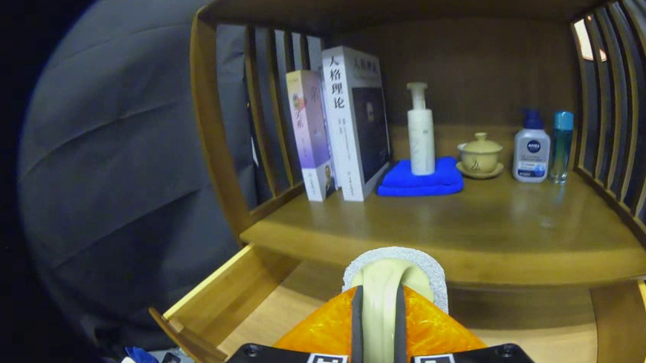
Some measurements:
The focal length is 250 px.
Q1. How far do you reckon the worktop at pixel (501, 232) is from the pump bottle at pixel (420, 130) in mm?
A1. 236

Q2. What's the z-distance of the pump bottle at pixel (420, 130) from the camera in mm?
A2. 385

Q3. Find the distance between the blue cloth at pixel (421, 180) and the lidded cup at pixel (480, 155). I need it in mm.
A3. 114

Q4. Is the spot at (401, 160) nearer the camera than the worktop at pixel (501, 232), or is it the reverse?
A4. worktop at pixel (501, 232)

